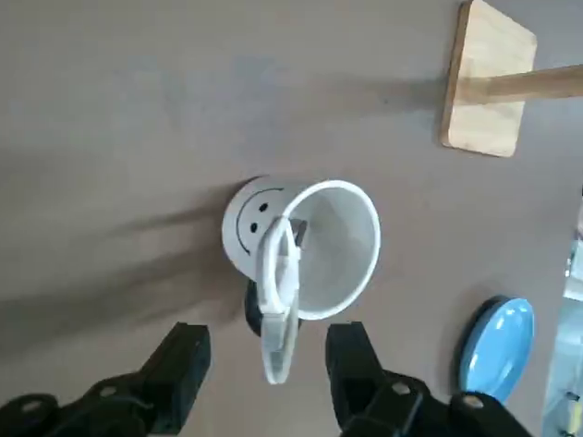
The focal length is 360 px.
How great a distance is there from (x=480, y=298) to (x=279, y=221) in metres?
0.483

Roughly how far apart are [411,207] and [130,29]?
1.057 ft

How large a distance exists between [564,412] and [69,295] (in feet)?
12.565

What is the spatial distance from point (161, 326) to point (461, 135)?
1.256 feet

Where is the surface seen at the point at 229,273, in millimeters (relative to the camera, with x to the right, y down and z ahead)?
(-52, 46, 298)

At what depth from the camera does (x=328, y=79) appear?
31.8 cm

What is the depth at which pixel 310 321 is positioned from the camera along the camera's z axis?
1.173 ft

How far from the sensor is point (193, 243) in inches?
10.88

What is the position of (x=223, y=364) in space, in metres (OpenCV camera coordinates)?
(-0.060, 0.127, 0.310)

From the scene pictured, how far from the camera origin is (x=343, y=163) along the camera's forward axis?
0.344m

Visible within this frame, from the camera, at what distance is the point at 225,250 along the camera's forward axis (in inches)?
11.27

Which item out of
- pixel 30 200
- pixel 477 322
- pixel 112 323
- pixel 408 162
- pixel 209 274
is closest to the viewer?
pixel 30 200

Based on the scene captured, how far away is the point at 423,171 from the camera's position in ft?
1.351

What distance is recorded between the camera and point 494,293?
563 millimetres

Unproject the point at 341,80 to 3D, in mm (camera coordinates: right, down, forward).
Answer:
(46, -126, 326)

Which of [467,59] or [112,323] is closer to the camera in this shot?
[112,323]

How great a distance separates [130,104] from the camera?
0.236m

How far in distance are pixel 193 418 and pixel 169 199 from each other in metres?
0.190

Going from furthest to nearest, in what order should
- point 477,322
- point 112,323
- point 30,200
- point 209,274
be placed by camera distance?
point 477,322, point 209,274, point 112,323, point 30,200

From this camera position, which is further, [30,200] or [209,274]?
[209,274]

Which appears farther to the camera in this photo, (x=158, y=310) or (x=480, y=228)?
(x=480, y=228)

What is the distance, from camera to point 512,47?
44.3 cm

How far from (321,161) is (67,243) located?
0.690 feet
